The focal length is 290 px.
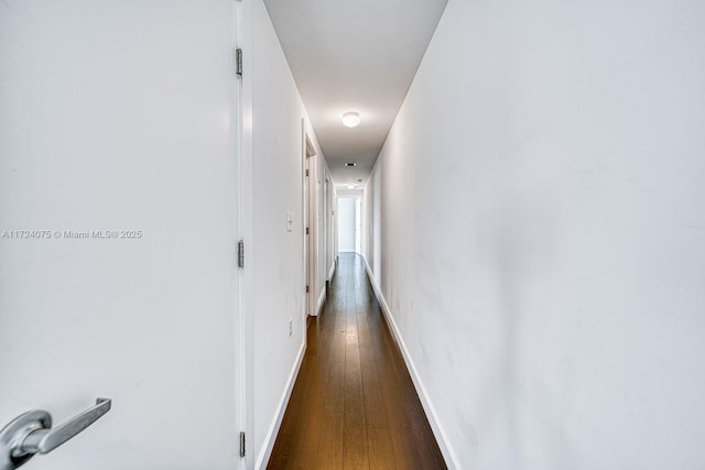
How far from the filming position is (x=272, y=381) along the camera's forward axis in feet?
5.50

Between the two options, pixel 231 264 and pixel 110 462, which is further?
pixel 231 264

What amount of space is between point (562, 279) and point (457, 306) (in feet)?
2.34

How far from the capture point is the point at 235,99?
1.17 m

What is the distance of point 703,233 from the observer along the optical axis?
45 centimetres

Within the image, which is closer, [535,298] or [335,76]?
[535,298]

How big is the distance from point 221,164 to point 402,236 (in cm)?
208

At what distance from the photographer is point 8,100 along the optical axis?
44cm

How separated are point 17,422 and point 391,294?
3318 millimetres

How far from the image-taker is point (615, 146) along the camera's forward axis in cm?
58

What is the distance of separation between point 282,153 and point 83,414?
1.73m

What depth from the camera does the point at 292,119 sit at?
7.65 feet

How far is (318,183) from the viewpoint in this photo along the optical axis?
4176mm

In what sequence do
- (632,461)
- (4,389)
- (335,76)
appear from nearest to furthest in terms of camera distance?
(4,389) < (632,461) < (335,76)

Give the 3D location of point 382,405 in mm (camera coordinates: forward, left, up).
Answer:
(2010, -213, -1202)

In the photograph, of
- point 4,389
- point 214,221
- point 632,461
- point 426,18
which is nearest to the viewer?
point 4,389

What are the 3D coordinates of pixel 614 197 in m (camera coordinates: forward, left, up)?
(0.58, -0.53, 0.08)

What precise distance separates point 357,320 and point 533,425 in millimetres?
3016

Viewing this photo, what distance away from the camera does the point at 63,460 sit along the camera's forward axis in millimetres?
497

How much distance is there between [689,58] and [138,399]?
124 cm

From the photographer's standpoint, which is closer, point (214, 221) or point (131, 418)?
point (131, 418)

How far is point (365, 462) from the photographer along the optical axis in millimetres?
1524

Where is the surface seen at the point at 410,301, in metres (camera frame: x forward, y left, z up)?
(2.49, -0.50, -0.58)
